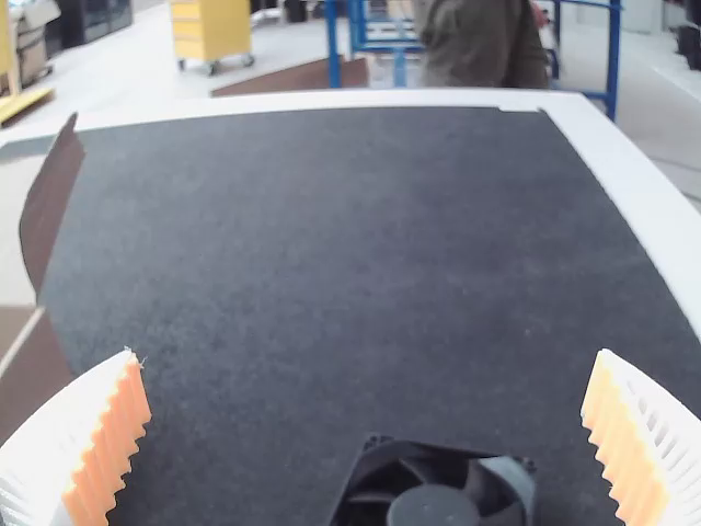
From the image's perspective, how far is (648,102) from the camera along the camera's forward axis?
3960 millimetres

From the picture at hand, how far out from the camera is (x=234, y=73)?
4.62 meters

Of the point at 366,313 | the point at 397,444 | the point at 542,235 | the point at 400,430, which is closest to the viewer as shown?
the point at 397,444

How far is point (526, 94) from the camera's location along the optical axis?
1028mm

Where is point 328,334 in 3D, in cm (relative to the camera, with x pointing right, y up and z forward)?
(-2.2, -4.3, 43.8)

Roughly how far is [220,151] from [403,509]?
2.121 feet

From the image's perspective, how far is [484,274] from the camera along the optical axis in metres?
0.50

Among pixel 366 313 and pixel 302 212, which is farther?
pixel 302 212

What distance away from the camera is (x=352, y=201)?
25.01 inches

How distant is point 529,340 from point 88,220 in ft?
1.65

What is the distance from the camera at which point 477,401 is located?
0.37m

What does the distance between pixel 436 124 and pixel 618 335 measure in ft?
1.72

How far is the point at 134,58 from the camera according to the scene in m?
5.83

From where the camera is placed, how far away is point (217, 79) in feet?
14.78

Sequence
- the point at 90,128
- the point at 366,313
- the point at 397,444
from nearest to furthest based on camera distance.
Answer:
the point at 397,444 → the point at 366,313 → the point at 90,128

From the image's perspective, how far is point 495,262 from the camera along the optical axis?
51.7 centimetres

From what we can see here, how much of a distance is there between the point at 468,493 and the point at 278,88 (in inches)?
120.54

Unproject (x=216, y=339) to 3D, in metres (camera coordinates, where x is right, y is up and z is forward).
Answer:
(-0.106, -0.047, 0.440)

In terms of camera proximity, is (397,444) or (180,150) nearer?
(397,444)

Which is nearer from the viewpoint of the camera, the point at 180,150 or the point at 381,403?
the point at 381,403

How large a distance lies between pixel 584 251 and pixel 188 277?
360 millimetres

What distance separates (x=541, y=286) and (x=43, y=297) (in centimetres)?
45.0

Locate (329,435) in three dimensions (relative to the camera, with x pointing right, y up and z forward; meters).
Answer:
(-0.018, -0.096, 0.352)
